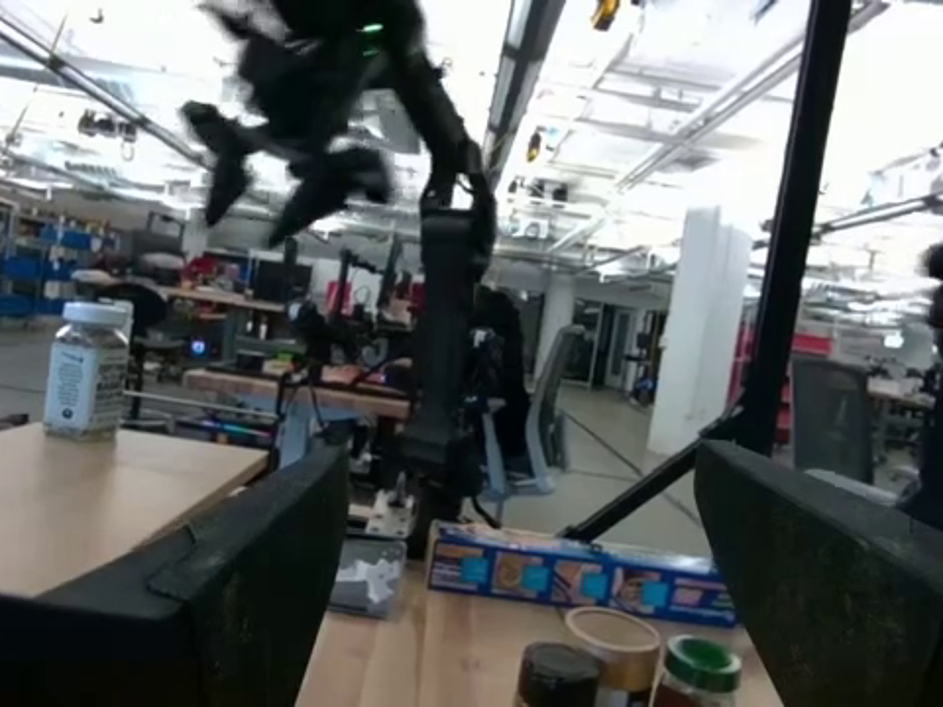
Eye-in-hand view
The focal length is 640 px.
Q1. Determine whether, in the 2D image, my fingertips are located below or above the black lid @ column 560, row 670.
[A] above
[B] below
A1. A

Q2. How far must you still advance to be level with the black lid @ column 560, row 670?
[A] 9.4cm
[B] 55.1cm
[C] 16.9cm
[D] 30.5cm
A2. C

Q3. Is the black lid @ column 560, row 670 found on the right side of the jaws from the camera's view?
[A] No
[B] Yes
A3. B

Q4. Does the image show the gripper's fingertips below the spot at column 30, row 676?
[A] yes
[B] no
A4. B

